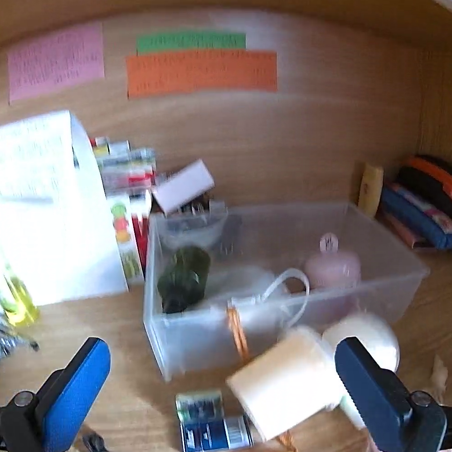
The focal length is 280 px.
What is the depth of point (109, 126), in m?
0.327
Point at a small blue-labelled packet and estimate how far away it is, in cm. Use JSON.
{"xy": [212, 429], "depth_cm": 17.7}
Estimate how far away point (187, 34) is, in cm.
27.4
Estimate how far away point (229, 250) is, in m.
0.360
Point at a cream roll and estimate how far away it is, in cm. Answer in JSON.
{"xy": [282, 386], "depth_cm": 15.7}
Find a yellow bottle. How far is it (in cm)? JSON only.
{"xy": [17, 299], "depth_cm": 25.0}
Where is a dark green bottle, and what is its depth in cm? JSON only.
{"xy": [185, 277], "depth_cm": 23.2}
